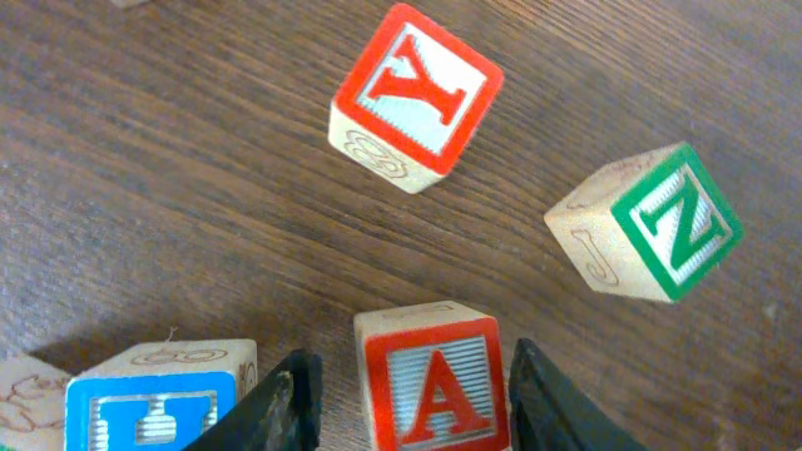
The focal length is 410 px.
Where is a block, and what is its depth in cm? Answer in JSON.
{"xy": [416, 94], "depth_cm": 9.2}
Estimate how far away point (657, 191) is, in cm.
10.3
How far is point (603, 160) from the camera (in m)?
0.137
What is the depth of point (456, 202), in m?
0.126
